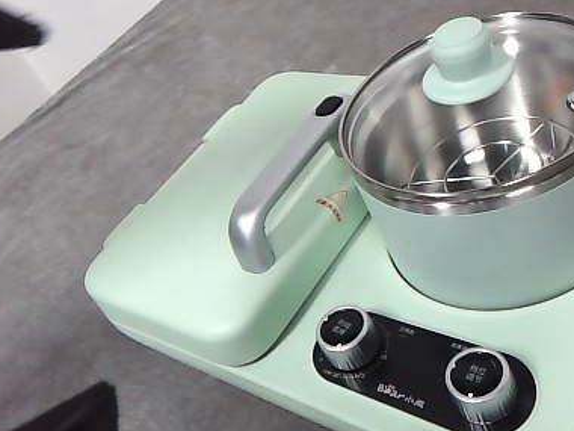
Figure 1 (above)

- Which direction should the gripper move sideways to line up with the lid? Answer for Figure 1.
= right
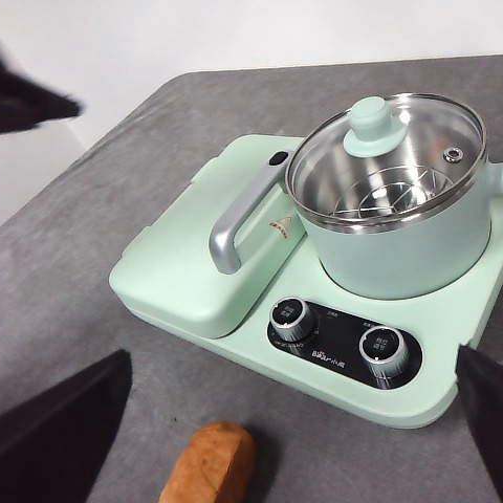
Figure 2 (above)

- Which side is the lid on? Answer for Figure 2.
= right
